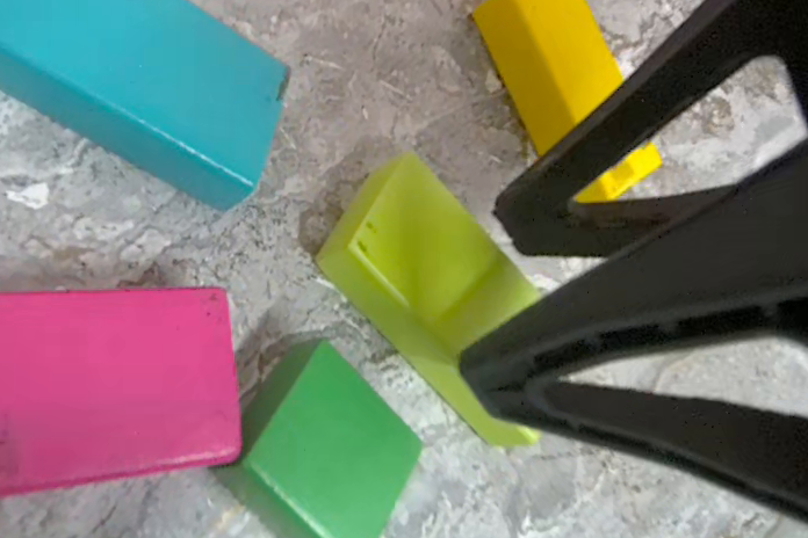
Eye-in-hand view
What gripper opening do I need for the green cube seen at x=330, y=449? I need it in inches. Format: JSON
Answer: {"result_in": 1.3}
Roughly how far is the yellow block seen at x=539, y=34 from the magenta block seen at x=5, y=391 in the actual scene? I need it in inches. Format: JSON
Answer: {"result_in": 6.1}
